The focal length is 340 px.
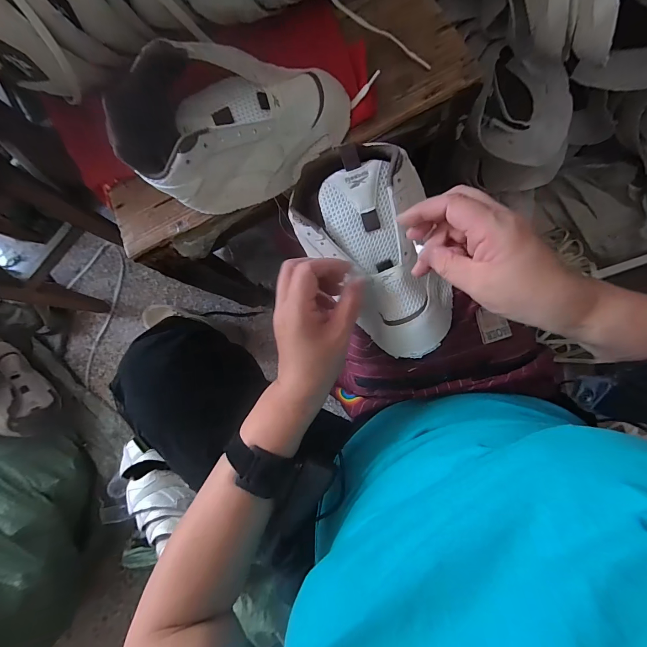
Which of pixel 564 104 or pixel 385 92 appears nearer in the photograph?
pixel 385 92

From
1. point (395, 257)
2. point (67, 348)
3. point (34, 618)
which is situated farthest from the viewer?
point (67, 348)

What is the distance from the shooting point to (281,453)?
301 millimetres

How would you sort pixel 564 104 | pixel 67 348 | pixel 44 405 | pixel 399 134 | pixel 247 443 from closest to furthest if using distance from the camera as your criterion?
pixel 247 443 < pixel 399 134 < pixel 564 104 < pixel 44 405 < pixel 67 348

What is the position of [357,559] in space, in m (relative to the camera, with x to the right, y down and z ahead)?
(0.022, 0.148, 0.214)

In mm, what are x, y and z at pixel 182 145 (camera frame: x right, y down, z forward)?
(-122, -154, 296)

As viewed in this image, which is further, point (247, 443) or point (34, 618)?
point (34, 618)

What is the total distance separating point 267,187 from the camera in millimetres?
361

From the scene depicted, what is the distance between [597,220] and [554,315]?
0.62 m

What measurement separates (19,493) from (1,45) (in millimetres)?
800

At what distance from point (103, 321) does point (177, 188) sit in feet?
2.39

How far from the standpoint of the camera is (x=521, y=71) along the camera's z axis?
0.51m

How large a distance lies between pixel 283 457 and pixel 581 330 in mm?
255

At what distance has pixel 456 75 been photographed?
34.6cm

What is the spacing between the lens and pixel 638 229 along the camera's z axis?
0.66 meters

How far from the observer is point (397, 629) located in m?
0.17

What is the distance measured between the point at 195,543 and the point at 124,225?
335 millimetres

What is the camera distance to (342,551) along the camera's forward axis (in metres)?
0.23

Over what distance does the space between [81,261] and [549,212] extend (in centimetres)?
115.2

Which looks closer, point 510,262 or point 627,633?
point 627,633

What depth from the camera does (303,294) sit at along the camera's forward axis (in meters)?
0.29

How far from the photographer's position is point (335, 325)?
29.9cm

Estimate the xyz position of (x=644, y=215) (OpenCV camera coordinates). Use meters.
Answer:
(0.614, -0.207, 0.652)
